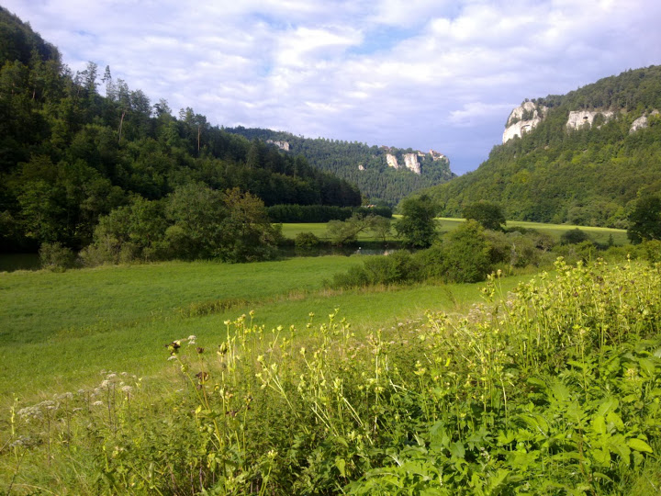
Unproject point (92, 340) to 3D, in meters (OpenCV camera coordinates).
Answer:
(-8.87, 3.44, 14.23)

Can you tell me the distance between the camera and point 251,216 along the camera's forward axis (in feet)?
158

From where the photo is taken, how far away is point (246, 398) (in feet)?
8.06

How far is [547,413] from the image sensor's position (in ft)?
7.98

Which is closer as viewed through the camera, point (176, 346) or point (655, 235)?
point (176, 346)

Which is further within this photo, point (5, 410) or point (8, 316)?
point (8, 316)

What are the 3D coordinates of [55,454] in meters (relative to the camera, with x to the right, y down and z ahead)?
(-2.62, 1.97, 3.65)

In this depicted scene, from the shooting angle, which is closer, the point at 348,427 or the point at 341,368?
the point at 348,427

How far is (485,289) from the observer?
3307mm

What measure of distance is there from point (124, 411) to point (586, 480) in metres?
3.97

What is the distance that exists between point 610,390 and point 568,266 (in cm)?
168

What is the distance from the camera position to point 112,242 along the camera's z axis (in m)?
37.9

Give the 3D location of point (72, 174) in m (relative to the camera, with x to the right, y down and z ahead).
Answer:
(-31.31, -8.95, 46.31)

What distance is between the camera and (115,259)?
36656 mm

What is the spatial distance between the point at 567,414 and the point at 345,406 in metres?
1.43

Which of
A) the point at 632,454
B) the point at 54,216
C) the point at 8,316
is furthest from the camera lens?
the point at 54,216

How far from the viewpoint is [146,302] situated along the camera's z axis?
21672 millimetres

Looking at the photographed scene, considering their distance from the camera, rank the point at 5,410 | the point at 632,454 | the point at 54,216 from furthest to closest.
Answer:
the point at 54,216, the point at 5,410, the point at 632,454

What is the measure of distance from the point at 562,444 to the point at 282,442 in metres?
1.74

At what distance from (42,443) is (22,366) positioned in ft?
29.1

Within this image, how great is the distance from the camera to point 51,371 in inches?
408

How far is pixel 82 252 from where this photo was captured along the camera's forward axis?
36875mm

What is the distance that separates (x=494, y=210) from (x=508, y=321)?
231 ft
